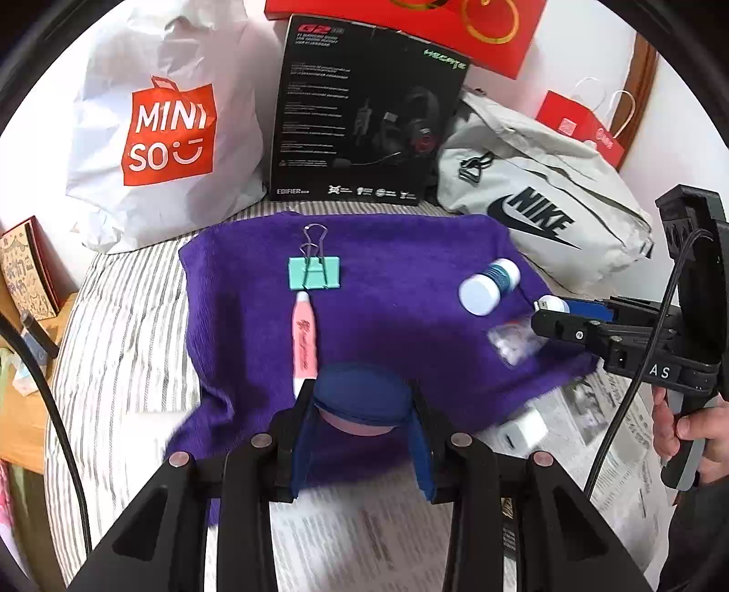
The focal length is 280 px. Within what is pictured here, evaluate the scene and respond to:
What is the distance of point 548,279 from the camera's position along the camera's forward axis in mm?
343

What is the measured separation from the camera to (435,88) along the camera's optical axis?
23.3cm

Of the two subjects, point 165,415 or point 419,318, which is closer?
point 165,415

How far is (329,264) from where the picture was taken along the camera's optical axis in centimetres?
22.8

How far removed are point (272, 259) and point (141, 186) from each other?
5.72 inches

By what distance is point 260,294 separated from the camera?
21.7cm

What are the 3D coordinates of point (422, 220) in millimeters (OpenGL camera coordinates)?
(67, 103, -283)

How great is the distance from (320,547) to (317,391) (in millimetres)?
109

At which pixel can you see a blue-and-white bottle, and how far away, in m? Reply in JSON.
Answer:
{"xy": [488, 289], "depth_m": 0.227}

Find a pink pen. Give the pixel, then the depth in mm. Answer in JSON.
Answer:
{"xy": [305, 339], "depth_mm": 187}

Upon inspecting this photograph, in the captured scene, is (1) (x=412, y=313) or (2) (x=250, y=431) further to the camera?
(1) (x=412, y=313)

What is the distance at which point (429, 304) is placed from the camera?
0.248 meters

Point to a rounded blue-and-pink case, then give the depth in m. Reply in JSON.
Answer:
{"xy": [360, 392], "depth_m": 0.095}

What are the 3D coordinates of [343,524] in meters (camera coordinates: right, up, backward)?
(-0.010, -0.122, -0.131)

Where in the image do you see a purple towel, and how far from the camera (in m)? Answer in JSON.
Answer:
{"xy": [401, 269], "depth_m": 0.271}

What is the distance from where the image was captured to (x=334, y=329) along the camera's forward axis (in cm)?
21.1

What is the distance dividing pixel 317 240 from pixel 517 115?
31.2 centimetres

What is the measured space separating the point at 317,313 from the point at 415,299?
9.0cm

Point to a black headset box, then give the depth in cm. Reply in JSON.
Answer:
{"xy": [365, 114], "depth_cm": 25.1}

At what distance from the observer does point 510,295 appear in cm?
28.1

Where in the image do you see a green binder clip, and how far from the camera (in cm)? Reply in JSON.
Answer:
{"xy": [315, 272], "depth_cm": 22.6}

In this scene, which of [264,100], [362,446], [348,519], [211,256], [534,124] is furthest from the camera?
[534,124]

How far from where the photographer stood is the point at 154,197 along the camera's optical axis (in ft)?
0.602
